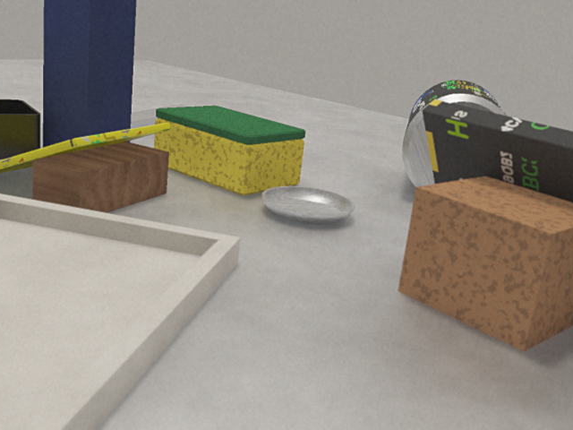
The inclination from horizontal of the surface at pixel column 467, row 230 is 90 deg.
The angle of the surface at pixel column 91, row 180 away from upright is 0 deg.
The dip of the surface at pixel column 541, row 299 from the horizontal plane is 89 deg.
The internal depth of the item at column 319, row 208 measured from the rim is 0.7 centimetres.
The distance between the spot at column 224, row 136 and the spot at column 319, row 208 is 7.3 centimetres.
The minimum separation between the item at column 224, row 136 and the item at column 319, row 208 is 1.5 centimetres.
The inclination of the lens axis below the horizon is 18 deg.
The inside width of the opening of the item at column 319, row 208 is 5.0 centimetres.
